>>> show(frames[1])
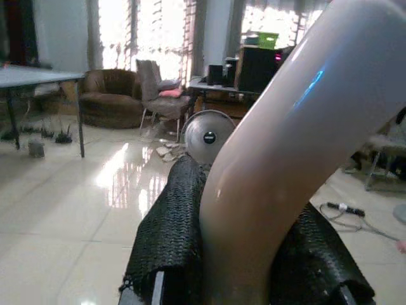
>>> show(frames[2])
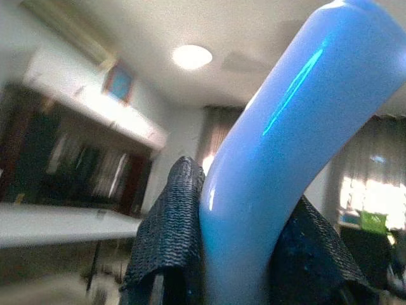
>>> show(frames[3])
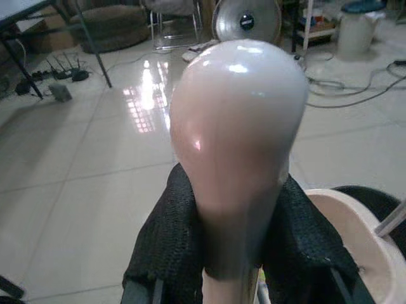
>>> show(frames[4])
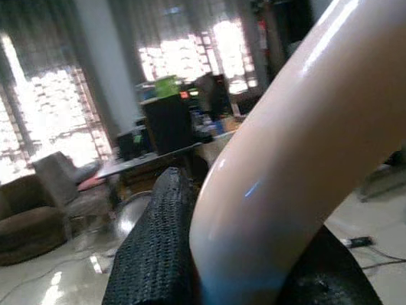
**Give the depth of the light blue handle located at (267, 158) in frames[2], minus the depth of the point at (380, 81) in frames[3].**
-124.6cm

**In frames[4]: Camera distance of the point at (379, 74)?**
6.8cm

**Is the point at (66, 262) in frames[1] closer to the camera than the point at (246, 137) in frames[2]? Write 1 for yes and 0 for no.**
0

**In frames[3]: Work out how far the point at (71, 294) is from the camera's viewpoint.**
78.0cm

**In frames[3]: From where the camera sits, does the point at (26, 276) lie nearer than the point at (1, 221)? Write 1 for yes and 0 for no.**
1

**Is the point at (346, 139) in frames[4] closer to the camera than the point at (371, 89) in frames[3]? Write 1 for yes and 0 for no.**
1

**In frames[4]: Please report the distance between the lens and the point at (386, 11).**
6.7cm

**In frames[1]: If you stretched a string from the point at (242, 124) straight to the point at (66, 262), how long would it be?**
117.4cm

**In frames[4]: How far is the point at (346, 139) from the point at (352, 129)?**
0.3cm

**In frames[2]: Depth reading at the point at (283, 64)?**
6.8cm

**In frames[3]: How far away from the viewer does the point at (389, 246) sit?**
34.9cm

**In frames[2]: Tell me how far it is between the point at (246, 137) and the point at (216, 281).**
3.8cm

